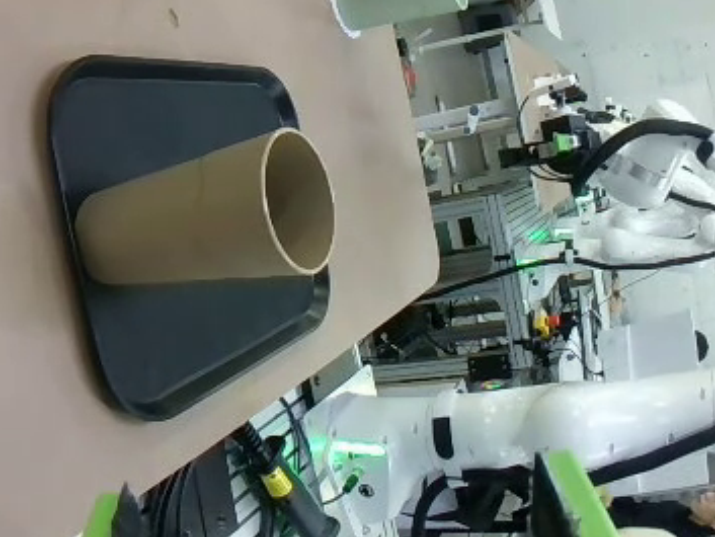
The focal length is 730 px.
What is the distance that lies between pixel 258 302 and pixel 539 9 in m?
2.729

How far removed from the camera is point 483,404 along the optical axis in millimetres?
1000

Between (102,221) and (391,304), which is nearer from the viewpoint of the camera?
(102,221)

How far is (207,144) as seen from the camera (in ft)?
1.924

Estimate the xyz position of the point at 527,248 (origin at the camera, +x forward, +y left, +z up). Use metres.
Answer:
(2.567, -0.605, 0.068)

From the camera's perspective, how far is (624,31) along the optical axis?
4.052 meters

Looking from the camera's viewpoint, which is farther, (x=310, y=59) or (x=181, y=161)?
(x=310, y=59)

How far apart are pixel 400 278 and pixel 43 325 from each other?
58.6 cm

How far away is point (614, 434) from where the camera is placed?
0.848 m

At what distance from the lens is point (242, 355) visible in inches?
24.02

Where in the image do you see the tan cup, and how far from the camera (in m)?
(205, 209), 0.408 m

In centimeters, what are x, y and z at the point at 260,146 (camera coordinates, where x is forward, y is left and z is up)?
(40.6, 5.5, 6.8)

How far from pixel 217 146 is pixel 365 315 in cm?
31.7

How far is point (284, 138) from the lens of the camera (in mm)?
424

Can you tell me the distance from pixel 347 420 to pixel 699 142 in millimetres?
658

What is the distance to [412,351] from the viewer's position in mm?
3021

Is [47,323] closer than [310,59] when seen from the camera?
Yes

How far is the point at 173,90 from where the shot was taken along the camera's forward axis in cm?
55.1
